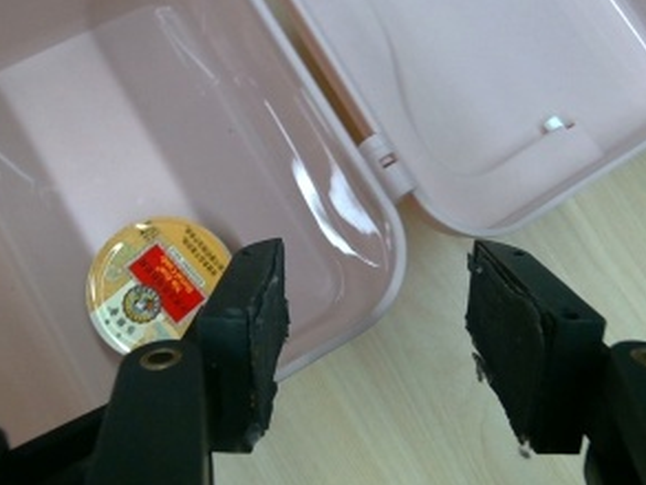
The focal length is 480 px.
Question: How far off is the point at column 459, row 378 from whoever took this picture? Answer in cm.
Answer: 25.7

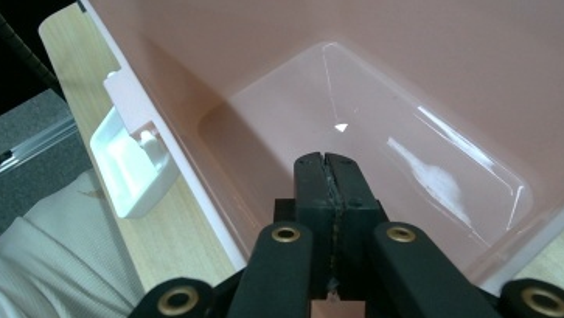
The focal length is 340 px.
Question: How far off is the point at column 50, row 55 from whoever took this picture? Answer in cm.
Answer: 37.4

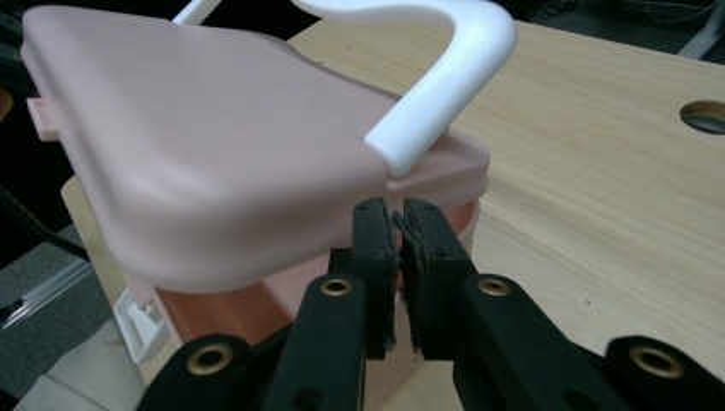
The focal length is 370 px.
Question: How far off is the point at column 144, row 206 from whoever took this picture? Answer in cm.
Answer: 10.2

